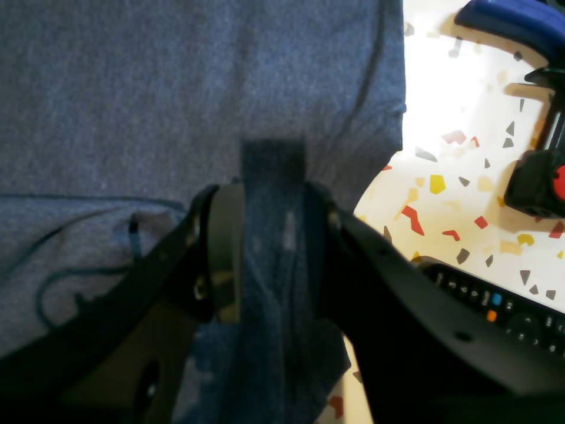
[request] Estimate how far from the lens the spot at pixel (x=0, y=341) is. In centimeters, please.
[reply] Approximately 15.0 centimeters.
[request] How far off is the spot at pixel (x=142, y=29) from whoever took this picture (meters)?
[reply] It's 0.164 meters away.
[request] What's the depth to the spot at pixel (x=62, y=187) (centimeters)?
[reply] Depth: 15.9 centimeters.
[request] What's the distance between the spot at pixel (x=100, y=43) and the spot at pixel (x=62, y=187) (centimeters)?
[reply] About 7.6 centimeters apart.
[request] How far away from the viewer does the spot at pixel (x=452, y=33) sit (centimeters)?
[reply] I'd say 21.2 centimeters.
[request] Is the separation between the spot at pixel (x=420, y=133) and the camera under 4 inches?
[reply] No
